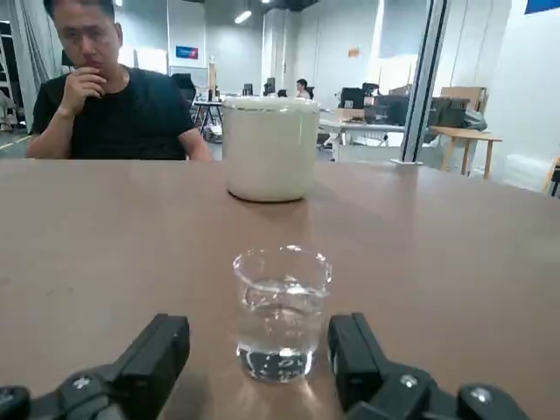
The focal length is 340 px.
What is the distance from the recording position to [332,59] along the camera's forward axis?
19.672ft

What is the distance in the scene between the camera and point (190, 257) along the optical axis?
0.993ft

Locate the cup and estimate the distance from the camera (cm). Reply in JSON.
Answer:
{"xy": [282, 312], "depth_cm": 17.0}

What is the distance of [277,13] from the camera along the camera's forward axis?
5.96m

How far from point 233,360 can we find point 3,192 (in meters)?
0.44

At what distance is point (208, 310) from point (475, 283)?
8.87 inches

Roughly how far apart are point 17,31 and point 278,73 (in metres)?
4.73

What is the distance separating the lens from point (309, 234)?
37.3 cm

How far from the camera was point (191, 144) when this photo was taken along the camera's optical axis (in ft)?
4.06

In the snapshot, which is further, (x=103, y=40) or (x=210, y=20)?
(x=210, y=20)

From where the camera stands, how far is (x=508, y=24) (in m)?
3.42

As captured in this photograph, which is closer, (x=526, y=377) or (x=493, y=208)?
(x=526, y=377)

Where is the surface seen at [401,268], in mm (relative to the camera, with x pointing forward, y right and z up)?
(310, 109, -50)

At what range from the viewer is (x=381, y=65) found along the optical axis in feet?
17.96

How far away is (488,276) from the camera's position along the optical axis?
305 mm

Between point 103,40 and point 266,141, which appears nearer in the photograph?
point 266,141

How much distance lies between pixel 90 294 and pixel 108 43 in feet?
3.42

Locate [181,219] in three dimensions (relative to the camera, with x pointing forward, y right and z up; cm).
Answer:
(39.2, -11.7, -0.6)
